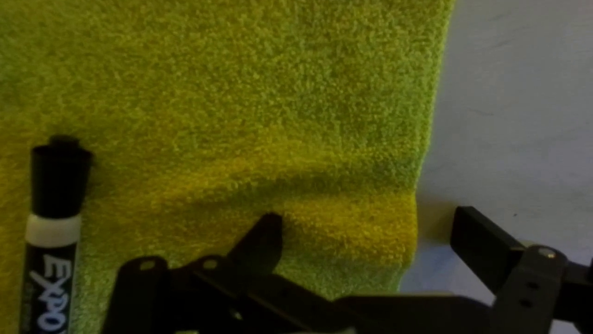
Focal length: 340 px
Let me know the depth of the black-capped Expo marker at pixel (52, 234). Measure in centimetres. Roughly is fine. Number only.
13
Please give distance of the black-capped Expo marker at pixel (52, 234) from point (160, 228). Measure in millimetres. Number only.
38
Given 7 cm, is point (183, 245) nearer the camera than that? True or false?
False.
